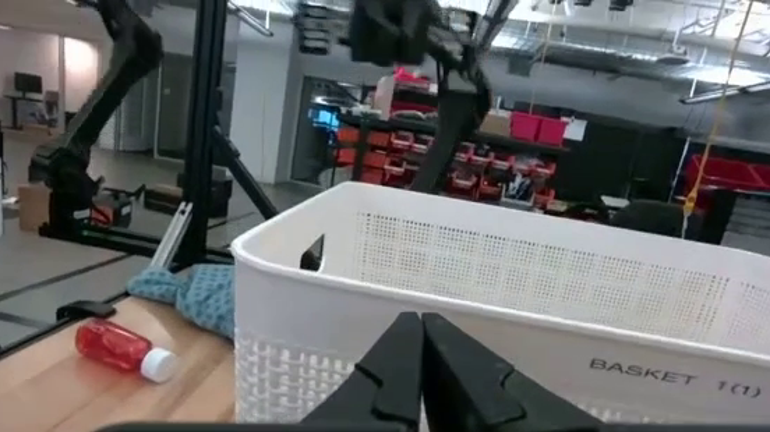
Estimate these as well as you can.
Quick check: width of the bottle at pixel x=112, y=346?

0.035 m.

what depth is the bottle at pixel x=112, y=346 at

0.434 m.

